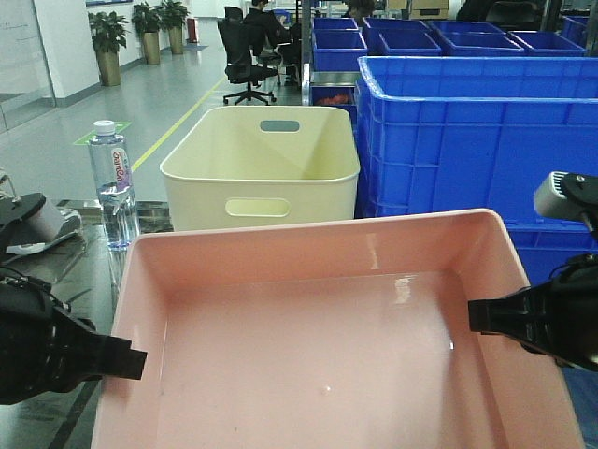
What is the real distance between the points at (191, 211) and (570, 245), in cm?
48.3
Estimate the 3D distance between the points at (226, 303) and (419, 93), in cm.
54.0
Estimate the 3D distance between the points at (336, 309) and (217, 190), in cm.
20.2
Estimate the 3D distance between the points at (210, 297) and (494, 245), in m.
0.28
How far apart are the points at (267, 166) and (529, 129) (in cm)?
49.9
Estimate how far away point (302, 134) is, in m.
0.88
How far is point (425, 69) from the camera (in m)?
0.79
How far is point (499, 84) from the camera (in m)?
0.79
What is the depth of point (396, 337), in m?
0.44
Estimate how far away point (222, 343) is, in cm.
44.5
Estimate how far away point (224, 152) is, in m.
0.88
